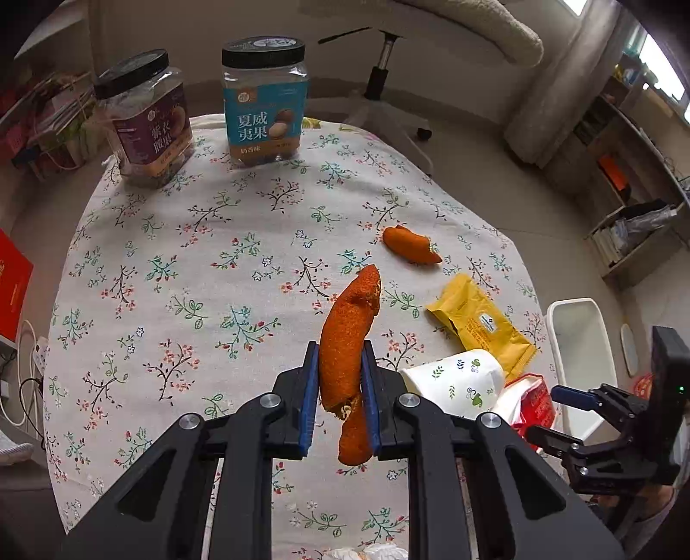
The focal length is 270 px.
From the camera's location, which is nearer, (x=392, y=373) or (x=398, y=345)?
(x=392, y=373)

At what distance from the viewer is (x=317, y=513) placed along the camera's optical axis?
0.153 metres

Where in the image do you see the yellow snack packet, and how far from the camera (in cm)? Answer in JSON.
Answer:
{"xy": [479, 323], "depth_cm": 25.1}

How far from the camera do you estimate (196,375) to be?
188 mm

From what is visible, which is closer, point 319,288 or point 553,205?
point 319,288

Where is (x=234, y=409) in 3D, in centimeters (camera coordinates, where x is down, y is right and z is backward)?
(9.8, -8.3, -18.3)

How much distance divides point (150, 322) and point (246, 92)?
0.246 m

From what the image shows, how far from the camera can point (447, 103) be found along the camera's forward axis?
1041 millimetres

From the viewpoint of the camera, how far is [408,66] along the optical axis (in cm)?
86.6

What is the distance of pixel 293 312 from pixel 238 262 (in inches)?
2.92

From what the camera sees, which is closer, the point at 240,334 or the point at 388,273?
the point at 240,334

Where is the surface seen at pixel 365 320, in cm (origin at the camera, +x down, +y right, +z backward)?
(1.5, 1.1, -11.5)

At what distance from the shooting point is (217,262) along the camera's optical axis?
23.8 centimetres

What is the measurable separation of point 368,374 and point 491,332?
216 mm

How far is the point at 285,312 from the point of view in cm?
23.1

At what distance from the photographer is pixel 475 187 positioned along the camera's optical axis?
0.844 metres

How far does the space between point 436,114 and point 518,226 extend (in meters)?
0.730

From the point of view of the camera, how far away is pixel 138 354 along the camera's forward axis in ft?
0.597
